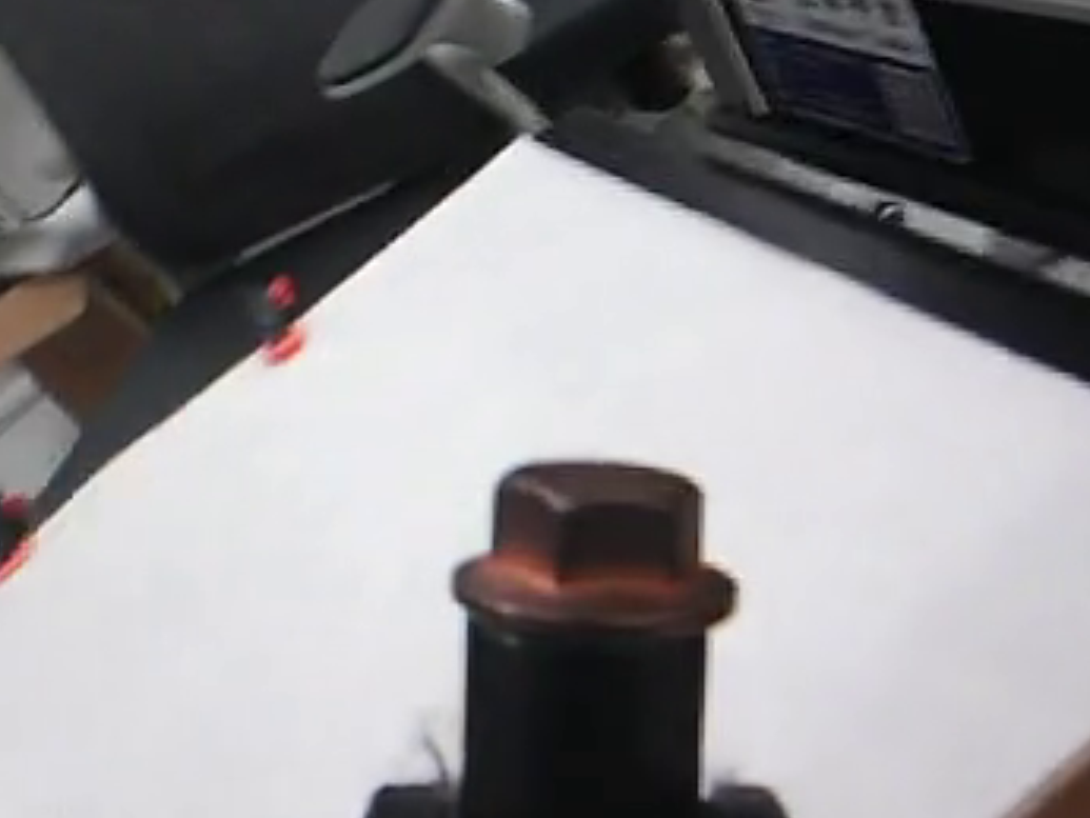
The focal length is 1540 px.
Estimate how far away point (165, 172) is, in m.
1.50
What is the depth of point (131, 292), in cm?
213.8
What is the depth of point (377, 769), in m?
0.40
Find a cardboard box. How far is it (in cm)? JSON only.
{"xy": [64, 326], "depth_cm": 210.3}
